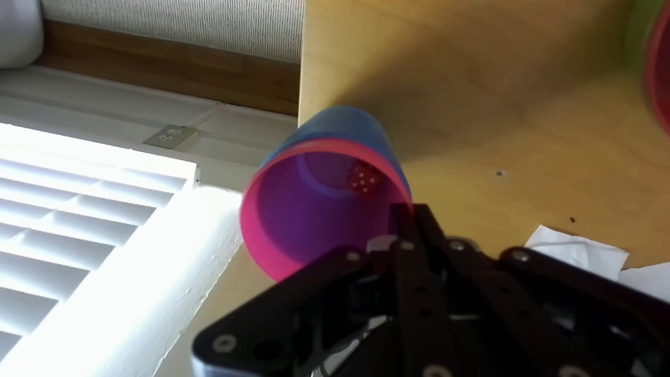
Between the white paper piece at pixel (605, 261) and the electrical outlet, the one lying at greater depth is the electrical outlet.
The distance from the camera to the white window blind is 0.542 meters.
